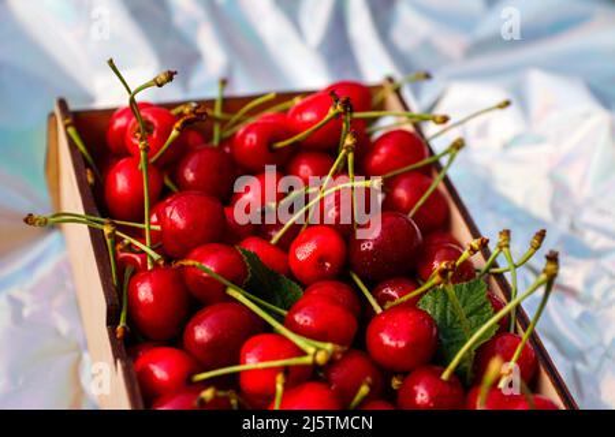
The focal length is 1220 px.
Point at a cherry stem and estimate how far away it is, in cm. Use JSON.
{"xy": [504, 312], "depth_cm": 33.2}
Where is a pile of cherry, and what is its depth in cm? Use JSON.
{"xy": [327, 261], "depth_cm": 39.0}
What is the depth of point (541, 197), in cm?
55.0
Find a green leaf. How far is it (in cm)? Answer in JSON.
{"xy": [454, 322], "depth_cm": 37.0}
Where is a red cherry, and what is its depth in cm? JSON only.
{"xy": [219, 333], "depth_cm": 36.3}
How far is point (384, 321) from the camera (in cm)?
36.0
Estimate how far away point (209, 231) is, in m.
0.399
